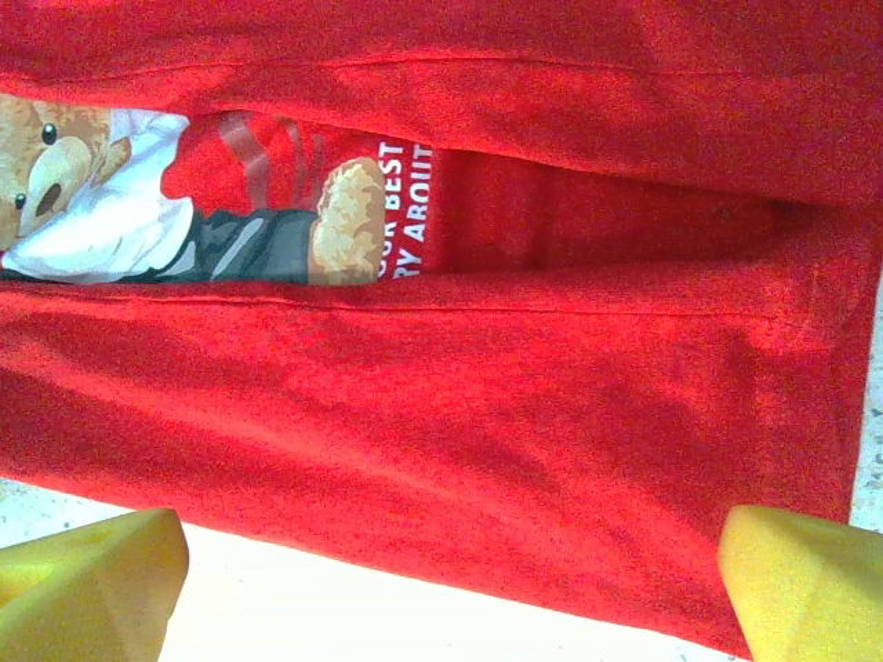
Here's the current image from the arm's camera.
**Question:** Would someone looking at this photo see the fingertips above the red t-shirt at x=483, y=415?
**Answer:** No.

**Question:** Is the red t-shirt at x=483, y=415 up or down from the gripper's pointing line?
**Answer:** In the tool frame, pointing straight at the red t-shirt at x=483, y=415 requires the gripper to move down.

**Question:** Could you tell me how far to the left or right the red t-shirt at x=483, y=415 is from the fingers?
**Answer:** Taken left-right from the claw, the red t-shirt at x=483, y=415 is located 1.1 cm right.

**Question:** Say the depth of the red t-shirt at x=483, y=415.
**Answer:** Along the camera's viewing axis, the red t-shirt at x=483, y=415 is 17.8 cm out.

